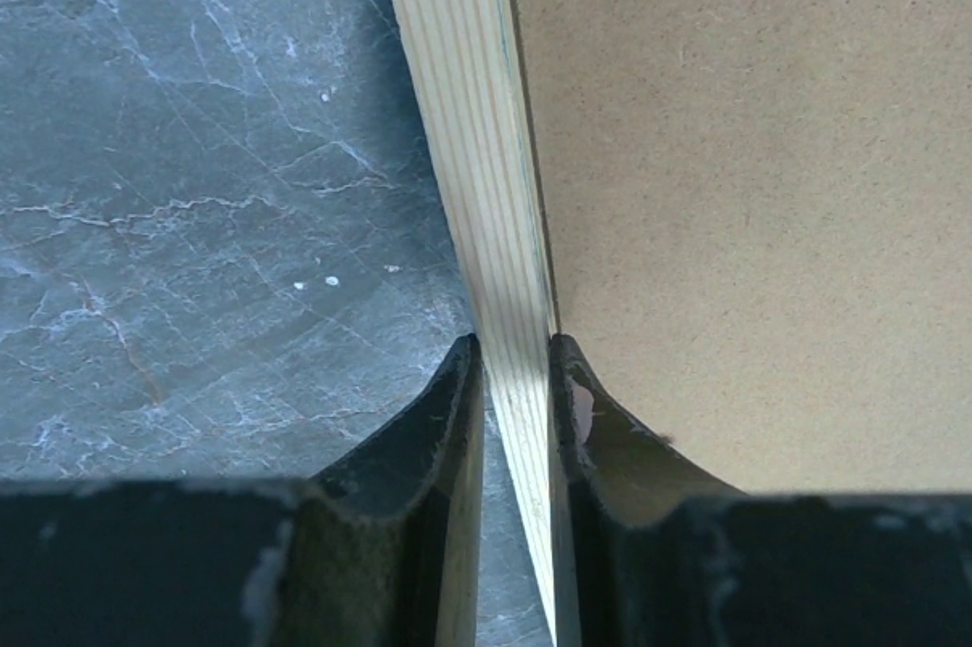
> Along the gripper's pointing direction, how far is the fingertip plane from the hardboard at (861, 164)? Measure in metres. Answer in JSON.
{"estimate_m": 0.025}
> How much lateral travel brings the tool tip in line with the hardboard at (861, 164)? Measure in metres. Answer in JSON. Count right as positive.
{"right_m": 0.072}
